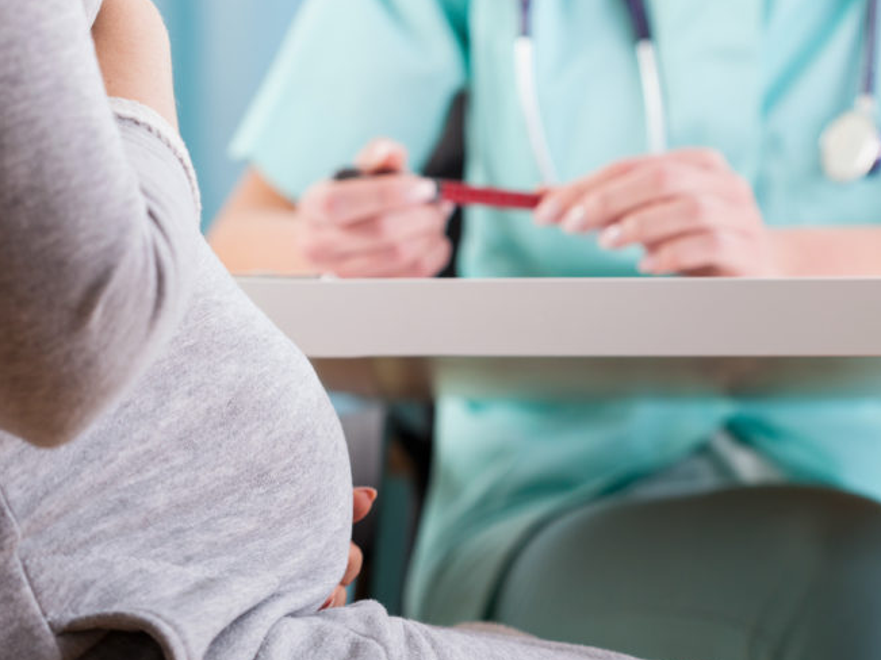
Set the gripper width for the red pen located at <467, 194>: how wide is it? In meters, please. 0.01 m
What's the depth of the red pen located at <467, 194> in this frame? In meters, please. 1.24 m
